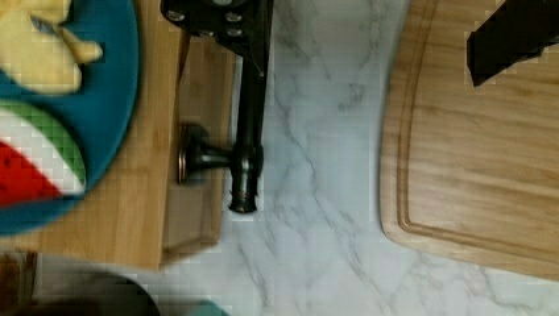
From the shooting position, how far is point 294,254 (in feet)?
1.36

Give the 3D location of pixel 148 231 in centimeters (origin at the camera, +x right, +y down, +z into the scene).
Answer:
(-10.2, 5.8, 30.5)

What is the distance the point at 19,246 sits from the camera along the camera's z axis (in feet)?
1.06

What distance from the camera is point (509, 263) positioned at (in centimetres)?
35.9

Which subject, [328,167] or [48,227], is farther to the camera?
[328,167]

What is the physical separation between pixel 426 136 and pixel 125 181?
0.26 meters

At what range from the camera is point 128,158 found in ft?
1.01

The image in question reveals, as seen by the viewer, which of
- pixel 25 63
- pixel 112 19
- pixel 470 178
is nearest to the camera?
pixel 25 63

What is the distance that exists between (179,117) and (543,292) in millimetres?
355

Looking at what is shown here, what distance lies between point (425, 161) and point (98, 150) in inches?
10.91

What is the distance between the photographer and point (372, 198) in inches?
15.76

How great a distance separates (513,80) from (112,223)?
0.36m

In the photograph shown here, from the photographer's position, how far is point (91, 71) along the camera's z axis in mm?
312

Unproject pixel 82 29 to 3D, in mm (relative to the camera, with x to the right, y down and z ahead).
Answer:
(-156, -95, 313)

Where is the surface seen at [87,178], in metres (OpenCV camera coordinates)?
(-0.143, 0.018, 0.295)

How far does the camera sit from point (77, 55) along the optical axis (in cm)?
29.9

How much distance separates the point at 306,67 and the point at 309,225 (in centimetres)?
16.2

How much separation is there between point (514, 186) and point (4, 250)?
0.51 metres

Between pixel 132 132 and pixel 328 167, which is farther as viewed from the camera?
pixel 328 167

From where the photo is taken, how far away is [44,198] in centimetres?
29.0

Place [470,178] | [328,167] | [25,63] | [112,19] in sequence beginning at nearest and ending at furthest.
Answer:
[25,63] < [112,19] < [470,178] < [328,167]

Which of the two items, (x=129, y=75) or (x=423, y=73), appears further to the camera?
(x=423, y=73)

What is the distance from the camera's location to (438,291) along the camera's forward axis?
385 millimetres
